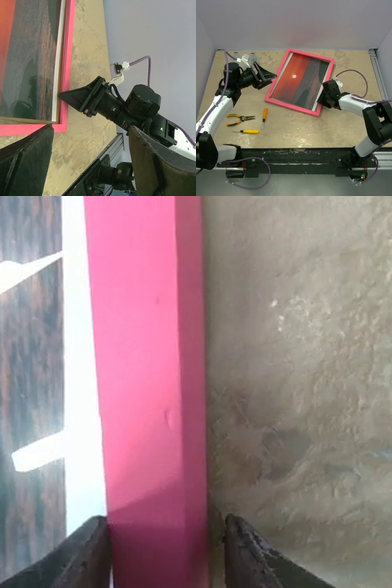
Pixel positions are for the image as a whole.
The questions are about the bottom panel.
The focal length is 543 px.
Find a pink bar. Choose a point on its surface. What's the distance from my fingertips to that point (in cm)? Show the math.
Where the fingertips would meet: at (166, 533), depth ≈ 14.8 cm
Pink bar: at (140, 355), depth ≈ 11.8 cm
Forward = object depth - fingertip depth = 11.8 - 14.8 = -3.0 cm
Right of the fingertips ≈ -0.5 cm
Down from the fingertips ≈ -4.4 cm
Total distance = √(forward² + right² + down²) = √((-3.0)² + (-0.5)² + (-4.4)²) = 5.3 cm
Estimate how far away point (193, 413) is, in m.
0.126
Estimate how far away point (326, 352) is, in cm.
13.1
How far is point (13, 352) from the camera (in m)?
0.155
